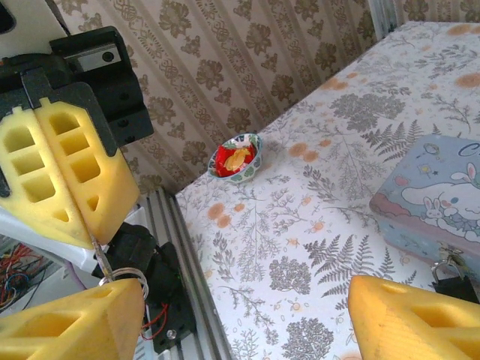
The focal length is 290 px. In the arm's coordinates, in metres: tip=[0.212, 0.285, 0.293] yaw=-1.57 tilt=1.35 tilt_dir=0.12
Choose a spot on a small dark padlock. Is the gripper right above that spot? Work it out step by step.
Small dark padlock: pixel (457, 286)
Where the gripper would land: below the image
Offset right in the image ≈ 0.102 m
Offset up in the image ≈ 0.097 m
Image right, in the arm's axes = (cos(yaw), sin(yaw)) = (cos(-1.57), sin(-1.57)) = (0.001, -1.000)
Image up, in the arm's axes = (-sin(yaw), cos(yaw)) = (1.000, 0.001)
Move = offset right × image right + offset up × image up = 0.102 × (0.001, -1.000) + 0.097 × (1.000, 0.001) = (0.097, -0.102) m
New position = tip + move = (0.212, 0.285) + (0.097, -0.102) = (0.309, 0.183) m
Length of the move = √(0.097² + (-0.102)²) = 0.141 m
Lined up (within 0.02 m)? 0.141 ≥ 0.02, so no
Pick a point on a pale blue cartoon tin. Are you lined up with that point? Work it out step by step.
Pale blue cartoon tin: pixel (425, 208)
Where the gripper would land: below the image
Offset right in the image ≈ 0.106 m
Offset up in the image ≈ 0.159 m
Image right, in the arm's axes = (cos(yaw), sin(yaw)) = (cos(-1.57), sin(-1.57)) = (0.001, -1.000)
Image up, in the arm's axes = (-sin(yaw), cos(yaw)) = (1.000, 0.001)
Move = offset right × image right + offset up × image up = 0.106 × (0.001, -1.000) + 0.159 × (1.000, 0.001) = (0.159, -0.106) m
New position = tip + move = (0.212, 0.285) + (0.159, -0.106) = (0.371, 0.179) m
Length of the move = √(0.159² + (-0.106)²) = 0.191 m
Lined up (within 0.02 m)? 0.191 ≥ 0.02, so no
